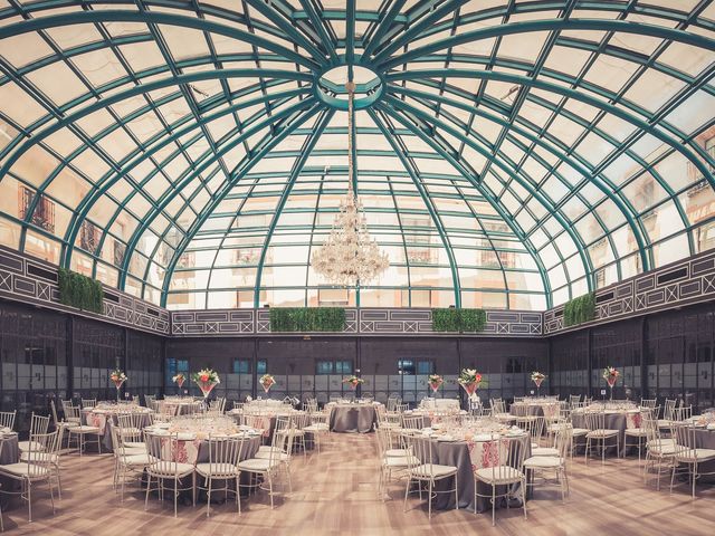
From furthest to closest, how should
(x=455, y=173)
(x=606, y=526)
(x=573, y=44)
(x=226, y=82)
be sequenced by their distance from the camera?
(x=455, y=173)
(x=226, y=82)
(x=573, y=44)
(x=606, y=526)

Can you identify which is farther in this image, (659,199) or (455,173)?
(455,173)

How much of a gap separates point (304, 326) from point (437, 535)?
15.0 m

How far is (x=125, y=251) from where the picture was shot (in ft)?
62.4

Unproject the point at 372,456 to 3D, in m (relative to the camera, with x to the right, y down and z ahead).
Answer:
(0.30, 3.80, 12.70)

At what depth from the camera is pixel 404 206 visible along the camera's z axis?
2161cm

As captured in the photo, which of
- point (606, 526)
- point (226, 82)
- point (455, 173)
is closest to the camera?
point (606, 526)

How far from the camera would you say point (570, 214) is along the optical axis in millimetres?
18969

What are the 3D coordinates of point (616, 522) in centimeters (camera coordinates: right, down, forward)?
(302, 296, 733)

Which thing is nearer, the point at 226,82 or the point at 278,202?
the point at 226,82

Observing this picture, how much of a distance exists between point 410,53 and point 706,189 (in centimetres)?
702

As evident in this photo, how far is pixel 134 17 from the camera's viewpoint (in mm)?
10109

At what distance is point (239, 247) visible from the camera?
72.9 feet

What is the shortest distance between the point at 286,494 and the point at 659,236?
11355mm

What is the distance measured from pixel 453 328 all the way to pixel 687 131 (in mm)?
10874

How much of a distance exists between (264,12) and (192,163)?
8.48m

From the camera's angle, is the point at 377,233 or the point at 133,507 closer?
the point at 133,507

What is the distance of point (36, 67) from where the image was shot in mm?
11391

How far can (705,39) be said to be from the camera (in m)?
9.81

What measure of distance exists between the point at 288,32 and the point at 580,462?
30.3 feet

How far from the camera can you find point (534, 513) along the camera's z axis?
307 inches

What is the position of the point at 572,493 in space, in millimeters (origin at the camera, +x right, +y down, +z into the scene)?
(3047, 3190, 8906)

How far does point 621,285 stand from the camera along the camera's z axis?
54.0 feet
